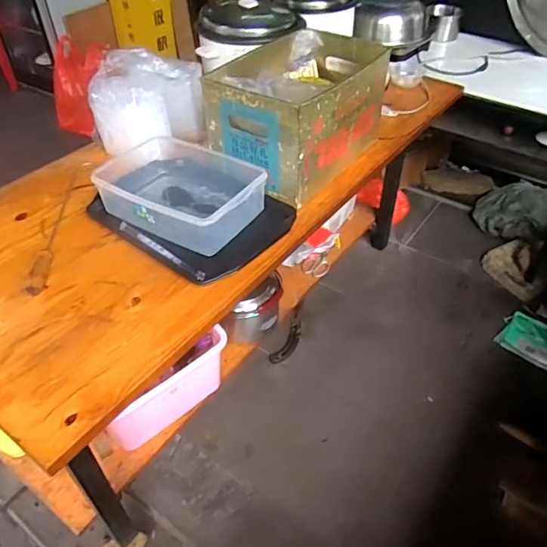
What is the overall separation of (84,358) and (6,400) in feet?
0.406

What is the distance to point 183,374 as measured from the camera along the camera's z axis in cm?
126.5

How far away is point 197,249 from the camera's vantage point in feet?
3.137

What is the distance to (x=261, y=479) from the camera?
4.621 feet

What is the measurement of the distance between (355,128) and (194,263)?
0.500m

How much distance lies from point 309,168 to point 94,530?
3.631 ft

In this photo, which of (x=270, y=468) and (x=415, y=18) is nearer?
(x=270, y=468)

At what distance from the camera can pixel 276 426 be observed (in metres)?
1.516

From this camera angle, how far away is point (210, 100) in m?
1.043

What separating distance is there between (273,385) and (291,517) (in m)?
0.426

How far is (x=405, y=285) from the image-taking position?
179.1cm

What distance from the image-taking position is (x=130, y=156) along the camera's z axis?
113.0 cm

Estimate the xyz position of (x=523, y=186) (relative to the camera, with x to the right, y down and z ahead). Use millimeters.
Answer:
(1044, -361, 2025)

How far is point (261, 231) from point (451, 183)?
5.002ft

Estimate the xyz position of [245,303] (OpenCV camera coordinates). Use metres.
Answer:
(-0.085, 0.092, 1.493)

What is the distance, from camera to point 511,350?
1.646 metres

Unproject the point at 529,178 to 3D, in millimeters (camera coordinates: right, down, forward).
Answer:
(1058, -392, 2010)

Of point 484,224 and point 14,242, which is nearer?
point 14,242

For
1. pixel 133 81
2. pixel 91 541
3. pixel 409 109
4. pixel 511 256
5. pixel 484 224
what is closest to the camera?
pixel 133 81

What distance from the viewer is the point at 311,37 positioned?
122.7cm

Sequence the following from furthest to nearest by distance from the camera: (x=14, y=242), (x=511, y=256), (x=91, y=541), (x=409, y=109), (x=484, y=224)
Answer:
(x=484, y=224), (x=511, y=256), (x=409, y=109), (x=91, y=541), (x=14, y=242)

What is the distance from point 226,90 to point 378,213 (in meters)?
1.088
